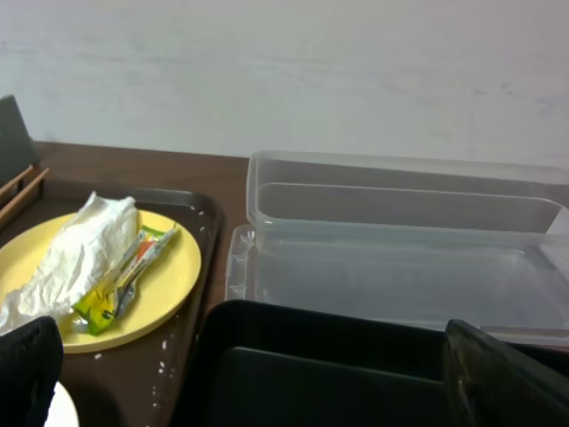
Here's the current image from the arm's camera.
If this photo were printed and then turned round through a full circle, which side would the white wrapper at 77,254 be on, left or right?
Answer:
left
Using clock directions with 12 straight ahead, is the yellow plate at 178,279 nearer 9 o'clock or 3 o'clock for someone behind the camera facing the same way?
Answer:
9 o'clock
